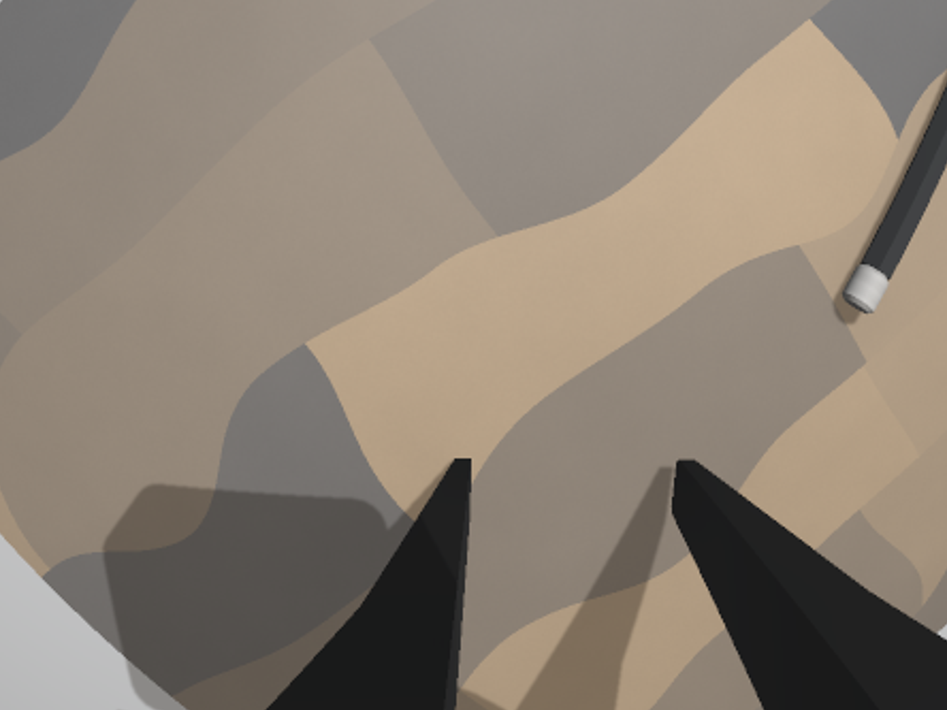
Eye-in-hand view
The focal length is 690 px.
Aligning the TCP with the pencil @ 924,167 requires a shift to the right.
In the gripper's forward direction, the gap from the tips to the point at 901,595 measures 1.8 cm.
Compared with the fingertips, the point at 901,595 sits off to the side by 10.2 cm right.
